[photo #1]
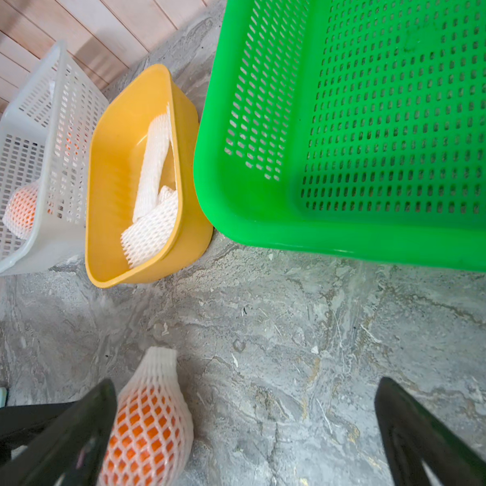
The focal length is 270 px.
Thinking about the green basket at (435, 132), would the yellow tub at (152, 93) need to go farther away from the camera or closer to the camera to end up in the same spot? closer
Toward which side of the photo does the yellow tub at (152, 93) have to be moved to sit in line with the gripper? right
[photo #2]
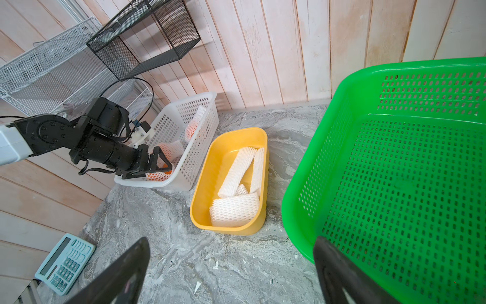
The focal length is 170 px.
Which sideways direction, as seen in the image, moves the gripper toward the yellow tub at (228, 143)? left
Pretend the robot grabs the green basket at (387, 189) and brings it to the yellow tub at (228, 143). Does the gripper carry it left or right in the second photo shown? left
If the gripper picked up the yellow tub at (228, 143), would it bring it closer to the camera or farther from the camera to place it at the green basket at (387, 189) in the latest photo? closer
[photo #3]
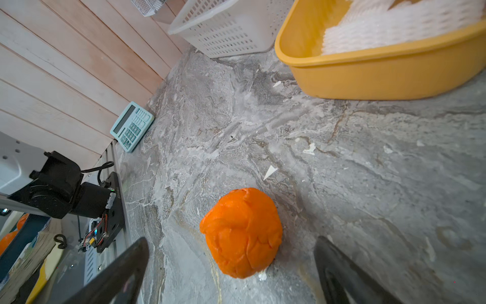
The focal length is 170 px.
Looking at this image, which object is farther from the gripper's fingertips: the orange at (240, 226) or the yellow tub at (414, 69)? yellow tub
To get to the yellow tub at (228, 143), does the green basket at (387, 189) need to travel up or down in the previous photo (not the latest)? up
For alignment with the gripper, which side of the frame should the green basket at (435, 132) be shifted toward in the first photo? left
